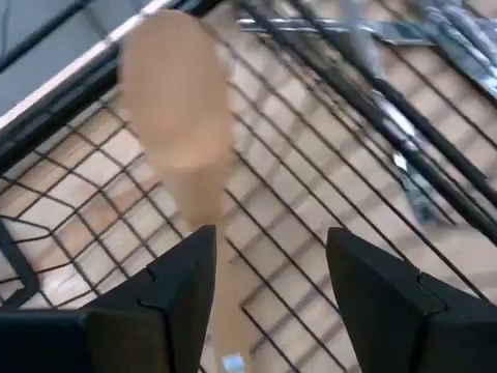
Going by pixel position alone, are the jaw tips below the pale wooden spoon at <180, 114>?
yes
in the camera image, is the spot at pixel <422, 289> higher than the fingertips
no
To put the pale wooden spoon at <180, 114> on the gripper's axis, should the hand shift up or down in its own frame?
up
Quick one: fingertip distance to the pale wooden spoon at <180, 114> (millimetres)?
78 millimeters
